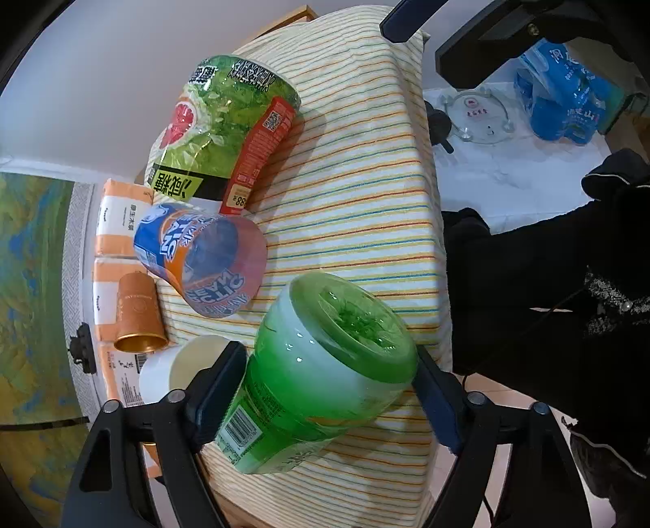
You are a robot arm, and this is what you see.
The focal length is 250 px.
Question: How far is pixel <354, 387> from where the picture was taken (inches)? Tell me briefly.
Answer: The camera's distance to pixel <354, 387> comes out to 2.9in.

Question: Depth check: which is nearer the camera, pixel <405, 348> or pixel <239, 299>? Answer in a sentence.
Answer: Checking pixel <405, 348> against pixel <239, 299>, the one with less depth is pixel <405, 348>.

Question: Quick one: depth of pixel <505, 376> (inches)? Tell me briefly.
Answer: Pixel <505, 376> appears at a camera distance of 11.0in.

